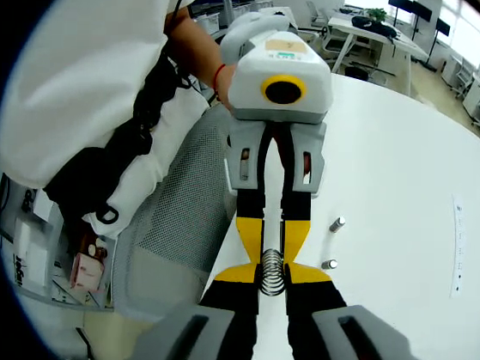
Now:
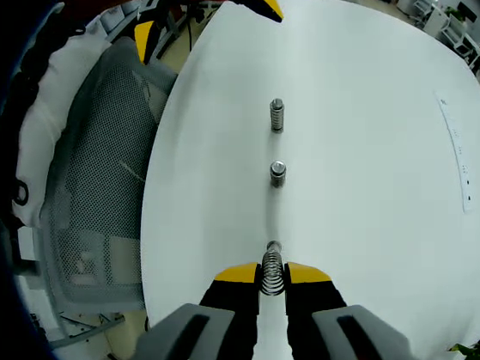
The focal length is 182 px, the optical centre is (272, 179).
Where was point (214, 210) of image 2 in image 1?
hidden
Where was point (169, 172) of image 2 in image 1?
hidden
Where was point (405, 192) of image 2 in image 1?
[404, 283]
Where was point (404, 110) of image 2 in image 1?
[422, 220]
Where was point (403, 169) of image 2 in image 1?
[407, 267]
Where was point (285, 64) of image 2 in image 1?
[347, 172]
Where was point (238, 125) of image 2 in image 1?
hidden
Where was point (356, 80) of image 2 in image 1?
[394, 194]
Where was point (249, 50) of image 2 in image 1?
[322, 149]
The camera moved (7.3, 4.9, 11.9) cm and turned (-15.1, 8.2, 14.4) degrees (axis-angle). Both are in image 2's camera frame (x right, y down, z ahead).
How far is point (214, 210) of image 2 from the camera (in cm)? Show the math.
Same point in image 1: hidden, so can't triangulate
Depth by eye ≈ 22.0 cm
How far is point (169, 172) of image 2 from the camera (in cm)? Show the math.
Same point in image 1: hidden, so can't triangulate
Depth by eye ≈ 23.5 cm
